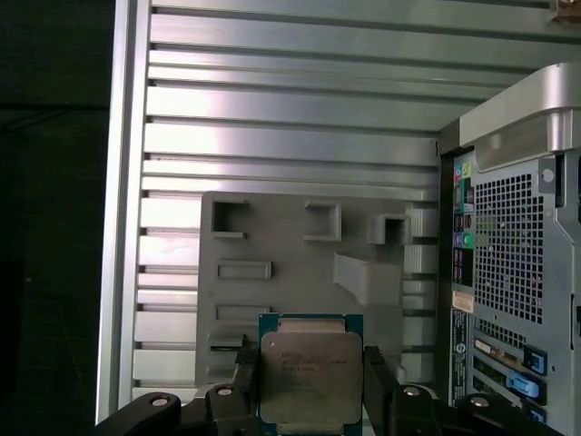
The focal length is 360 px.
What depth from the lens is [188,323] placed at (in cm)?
37.9

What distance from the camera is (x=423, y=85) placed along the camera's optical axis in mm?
403

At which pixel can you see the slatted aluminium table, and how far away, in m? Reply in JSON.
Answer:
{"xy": [273, 91], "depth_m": 0.393}

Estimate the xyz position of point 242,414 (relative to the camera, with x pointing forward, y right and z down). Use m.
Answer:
(0.096, -0.012, 0.052)

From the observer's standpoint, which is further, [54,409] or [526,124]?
[54,409]

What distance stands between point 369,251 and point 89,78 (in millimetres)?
1243

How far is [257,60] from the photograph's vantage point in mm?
393

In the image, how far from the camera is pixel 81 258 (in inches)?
47.31

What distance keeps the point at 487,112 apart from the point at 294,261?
22.5 centimetres

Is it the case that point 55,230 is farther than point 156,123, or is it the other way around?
point 55,230

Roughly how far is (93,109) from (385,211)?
1188 mm

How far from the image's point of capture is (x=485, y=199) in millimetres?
329

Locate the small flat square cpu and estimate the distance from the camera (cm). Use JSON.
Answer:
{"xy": [309, 372], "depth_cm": 14.8}

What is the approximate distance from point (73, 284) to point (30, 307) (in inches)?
6.24

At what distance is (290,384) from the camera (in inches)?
5.83

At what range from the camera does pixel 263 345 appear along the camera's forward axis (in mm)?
149

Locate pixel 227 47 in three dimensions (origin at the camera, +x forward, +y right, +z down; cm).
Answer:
(39.1, -6.7, -19.0)

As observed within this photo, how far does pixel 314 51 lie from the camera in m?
0.397

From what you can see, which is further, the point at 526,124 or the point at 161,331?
the point at 161,331
